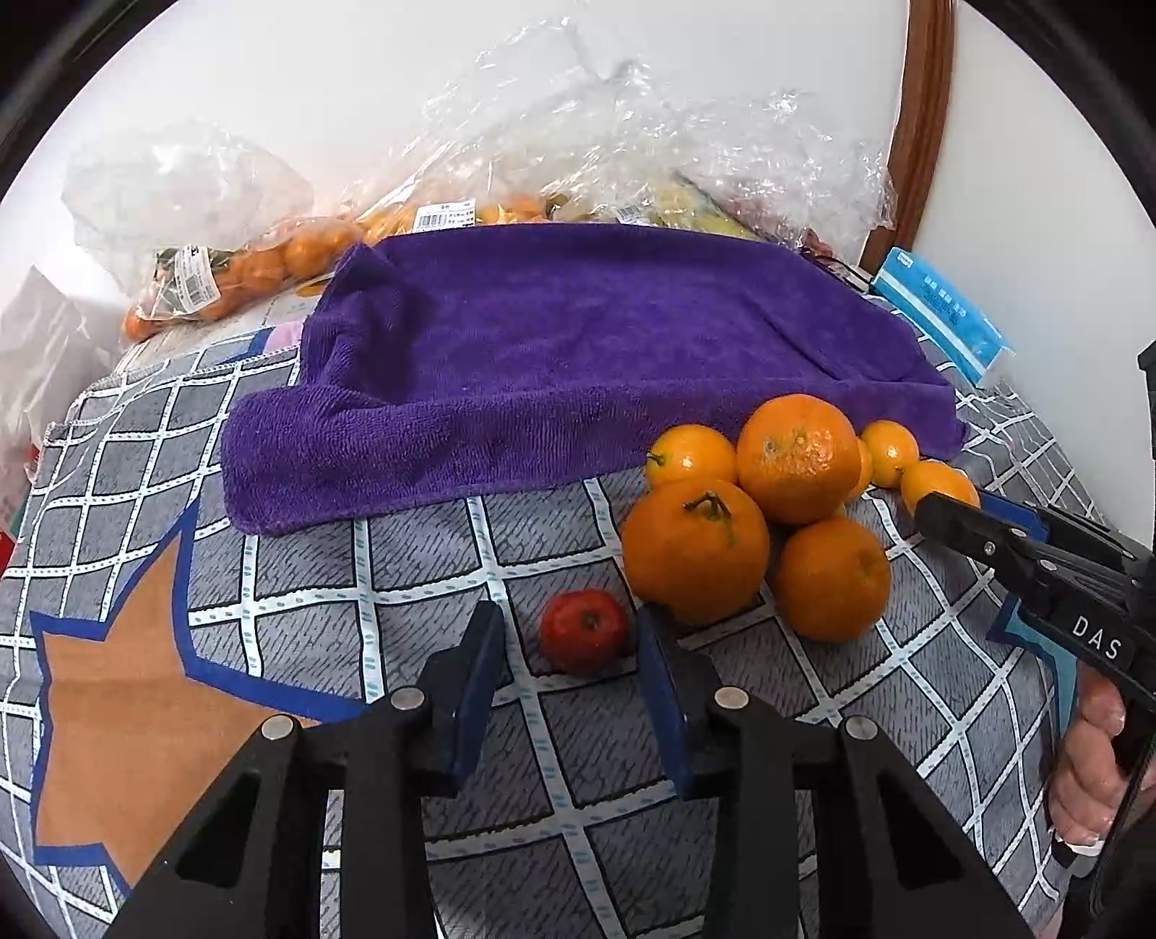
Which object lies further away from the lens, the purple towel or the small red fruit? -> The purple towel
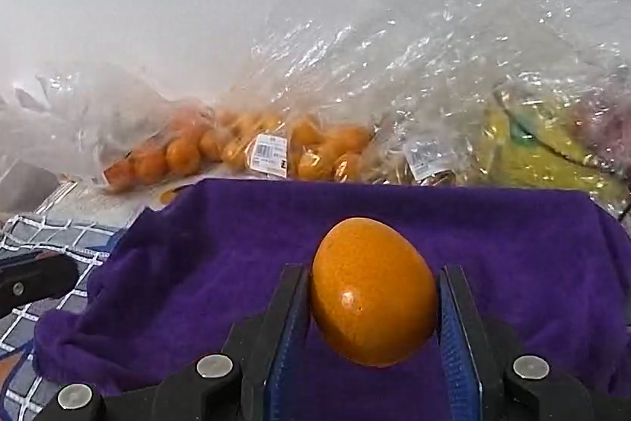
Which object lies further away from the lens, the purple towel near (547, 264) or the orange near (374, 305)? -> The purple towel
